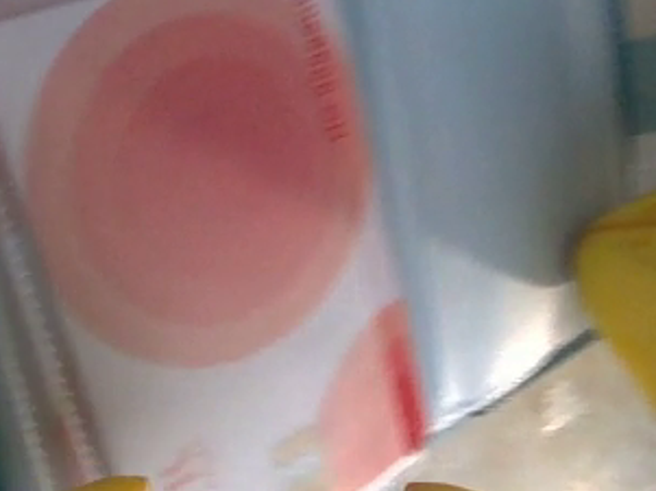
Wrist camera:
Q1. In this picture, how far from the camera is the red-and-white credit card at pixel (x=199, y=225) (meters)? Roughly is fine. Reply in plain English.
A1. 0.12 m, roughly.

Q2. Calculate the distance from the red-and-white credit card at pixel (x=199, y=225) to the point at (x=620, y=94). (Unit: meters) Roughly is fine. Reply in plain English.
A2. Roughly 0.11 m in a straight line.

Q3. How far back from the lens is the point at (x=532, y=369) (meters)? Roughly is fine. Reply in plain English.
A3. Its depth is about 0.18 m.

